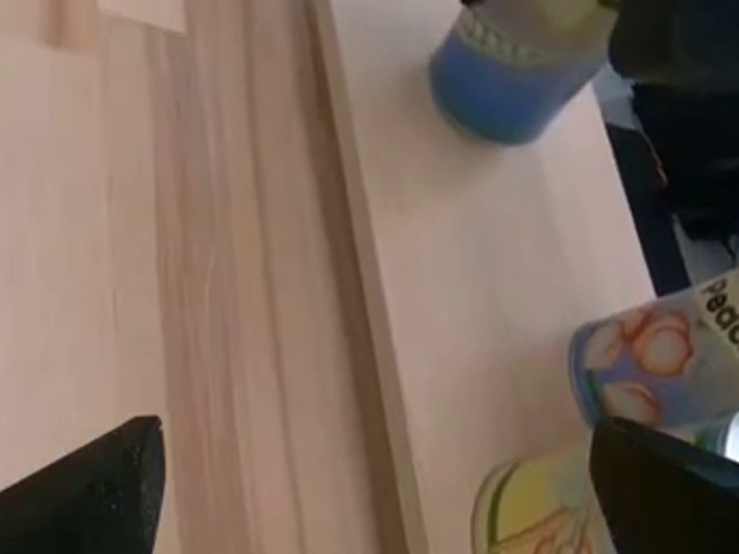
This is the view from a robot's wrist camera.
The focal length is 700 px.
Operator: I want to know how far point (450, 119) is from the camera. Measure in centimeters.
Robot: Maybe 34.7 cm.
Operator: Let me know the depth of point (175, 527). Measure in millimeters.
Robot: Its depth is about 238 mm.
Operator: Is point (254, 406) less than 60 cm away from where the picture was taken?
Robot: Yes
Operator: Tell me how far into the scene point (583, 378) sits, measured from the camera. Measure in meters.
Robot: It's roughly 0.323 m from the lens.
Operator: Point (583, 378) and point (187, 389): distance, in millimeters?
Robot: About 178 mm, straight-line.
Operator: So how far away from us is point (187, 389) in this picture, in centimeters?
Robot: It's about 26.1 cm away.
